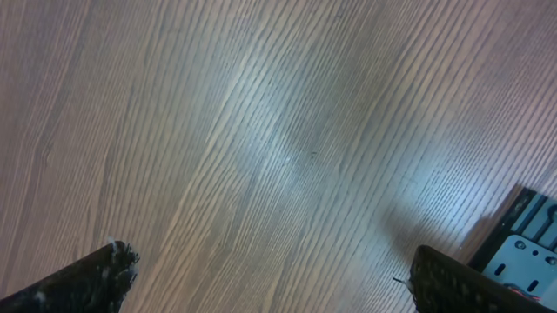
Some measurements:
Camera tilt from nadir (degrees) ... 12
